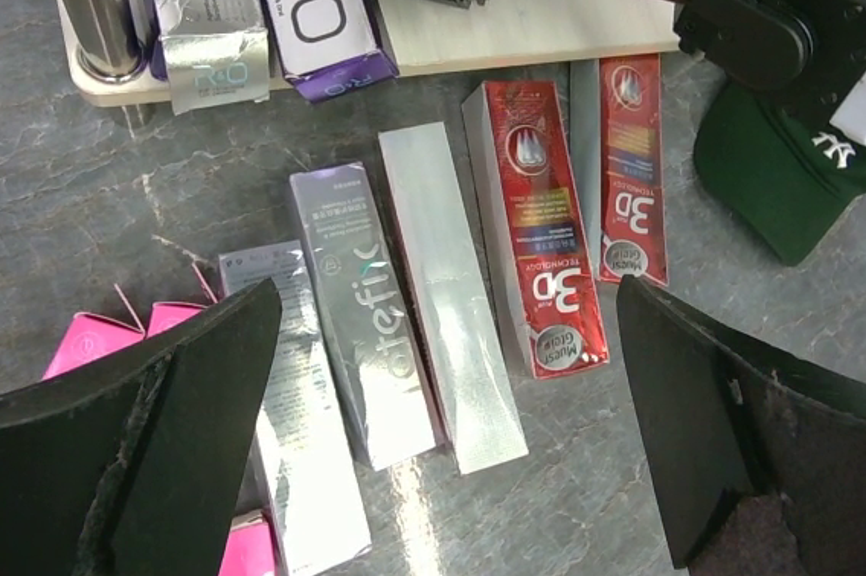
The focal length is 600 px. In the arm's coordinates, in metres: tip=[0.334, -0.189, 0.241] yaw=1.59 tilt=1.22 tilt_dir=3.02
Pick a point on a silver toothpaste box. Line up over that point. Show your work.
Silver toothpaste box: pixel (369, 332)
Where the gripper would land: (322, 357)
Gap right in the image ≈ 0.025 m
Gap up in the image ≈ 0.015 m
Image right, in the arm's axes = (cos(yaw), sin(yaw)) = (cos(1.59), sin(1.59)) = (-0.019, 1.000)
Image up, in the arm's axes = (-sin(yaw), cos(yaw)) = (-1.000, -0.019)
Move = gap right × image right + gap up × image up = 0.025 × (-0.019, 1.000) + 0.015 × (-1.000, -0.019) = (-0.015, 0.025) m
Target = tip + move = (0.334, -0.189) + (-0.015, 0.025) = (0.319, -0.164) m
Length of the move = √((-0.015)² + 0.025²) = 0.029 m
Lined up already (within 0.02 m)? 0.029 ≥ 0.02, so no
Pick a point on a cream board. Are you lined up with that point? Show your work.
Cream board: pixel (548, 19)
Where the gripper would land: (322, 357)
Gap right in the image ≈ 0.129 m
Gap up in the image ≈ 0.222 m
Image right, in the arm's axes = (cos(yaw), sin(yaw)) = (cos(1.59), sin(1.59)) = (-0.019, 1.000)
Image up, in the arm's axes = (-sin(yaw), cos(yaw)) = (-1.000, -0.019)
Move = gap right × image right + gap up × image up = 0.129 × (-0.019, 1.000) + 0.222 × (-1.000, -0.019) = (-0.224, 0.125) m
Target = tip + move = (0.334, -0.189) + (-0.224, 0.125) = (0.110, -0.064) m
Length of the move = √((-0.224)² + 0.125²) = 0.257 m
Lined up (within 0.02 m)? 0.257 ≥ 0.02, so no
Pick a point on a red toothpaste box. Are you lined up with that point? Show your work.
Red toothpaste box: pixel (548, 310)
Where the gripper would land: (322, 357)
Gap right in the image ≈ 0.141 m
Gap up in the image ≈ 0.033 m
Image right, in the arm's axes = (cos(yaw), sin(yaw)) = (cos(1.59), sin(1.59)) = (-0.019, 1.000)
Image up, in the arm's axes = (-sin(yaw), cos(yaw)) = (-1.000, -0.019)
Move = gap right × image right + gap up × image up = 0.141 × (-0.019, 1.000) + 0.033 × (-1.000, -0.019) = (-0.036, 0.140) m
Target = tip + move = (0.334, -0.189) + (-0.036, 0.140) = (0.298, -0.049) m
Length of the move = √((-0.036)² + 0.140²) = 0.145 m
Lined up (within 0.02 m)? 0.145 ≥ 0.02, so no
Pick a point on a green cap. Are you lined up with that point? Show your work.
Green cap: pixel (789, 176)
Where the gripper would land: (322, 357)
Gap right in the image ≈ 0.366 m
Gap up in the image ≈ 0.154 m
Image right, in the arm's axes = (cos(yaw), sin(yaw)) = (cos(1.59), sin(1.59)) = (-0.019, 1.000)
Image up, in the arm's axes = (-sin(yaw), cos(yaw)) = (-1.000, -0.019)
Move = gap right × image right + gap up × image up = 0.366 × (-0.019, 1.000) + 0.154 × (-1.000, -0.019) = (-0.161, 0.363) m
Target = tip + move = (0.334, -0.189) + (-0.161, 0.363) = (0.173, 0.174) m
Length of the move = √((-0.161)² + 0.363²) = 0.397 m
Lined up (within 0.02 m)? 0.397 ≥ 0.02, so no
